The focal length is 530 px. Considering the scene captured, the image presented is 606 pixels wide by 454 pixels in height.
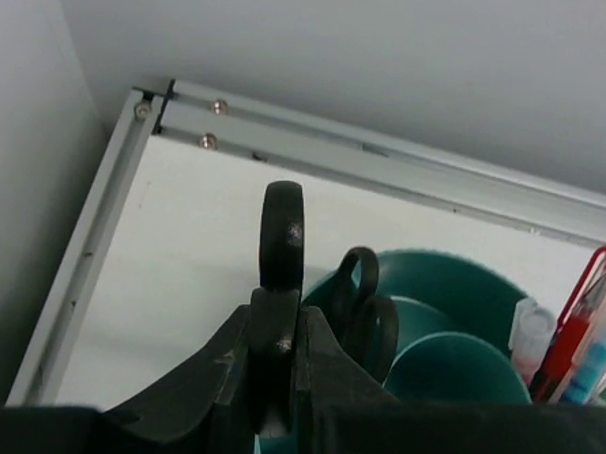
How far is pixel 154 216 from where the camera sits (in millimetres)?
333

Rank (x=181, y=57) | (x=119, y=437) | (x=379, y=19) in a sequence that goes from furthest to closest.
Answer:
(x=181, y=57) > (x=379, y=19) > (x=119, y=437)

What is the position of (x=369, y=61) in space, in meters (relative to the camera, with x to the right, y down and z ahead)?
(0.044, -0.109, 0.361)

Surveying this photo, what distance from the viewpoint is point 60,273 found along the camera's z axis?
0.35 meters

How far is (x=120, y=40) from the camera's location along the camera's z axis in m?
0.39

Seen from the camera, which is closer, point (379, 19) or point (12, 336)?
point (379, 19)

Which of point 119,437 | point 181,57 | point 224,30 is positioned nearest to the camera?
point 119,437

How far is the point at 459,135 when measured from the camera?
0.40 m

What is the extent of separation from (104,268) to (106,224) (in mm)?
62

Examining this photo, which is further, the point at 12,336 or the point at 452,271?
the point at 12,336

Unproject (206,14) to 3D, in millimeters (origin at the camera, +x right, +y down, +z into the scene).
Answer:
(-63, -139, 354)

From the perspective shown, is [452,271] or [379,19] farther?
[379,19]

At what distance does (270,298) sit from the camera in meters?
0.12

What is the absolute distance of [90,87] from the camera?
44.2 centimetres

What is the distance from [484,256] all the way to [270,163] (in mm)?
158

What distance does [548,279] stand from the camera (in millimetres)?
354

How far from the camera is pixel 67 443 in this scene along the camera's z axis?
33mm

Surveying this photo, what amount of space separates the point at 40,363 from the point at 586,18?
0.38 m

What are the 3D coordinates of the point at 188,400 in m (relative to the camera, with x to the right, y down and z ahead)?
(-0.018, 0.027, 0.081)

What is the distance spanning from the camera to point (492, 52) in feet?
1.09

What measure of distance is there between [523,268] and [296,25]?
0.22 meters

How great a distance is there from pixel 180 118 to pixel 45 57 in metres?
0.10

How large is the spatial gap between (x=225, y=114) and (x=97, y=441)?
36.8 cm
